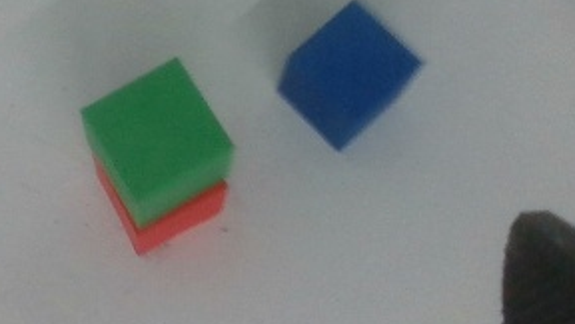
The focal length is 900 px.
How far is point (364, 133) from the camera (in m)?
0.498
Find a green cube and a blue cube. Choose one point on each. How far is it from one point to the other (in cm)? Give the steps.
Green cube: pixel (160, 143), depth ≈ 38.6 cm
Blue cube: pixel (350, 67), depth ≈ 45.7 cm
Difference across the image ≈ 9.8 cm
Depth difference = 45.7 − 38.6 = 7.1 cm
Total distance = √(difference across the image² + depth difference²) = √(9.8² + 7.1²) = 12.1 cm
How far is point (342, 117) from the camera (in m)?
0.458
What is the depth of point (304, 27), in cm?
52.2
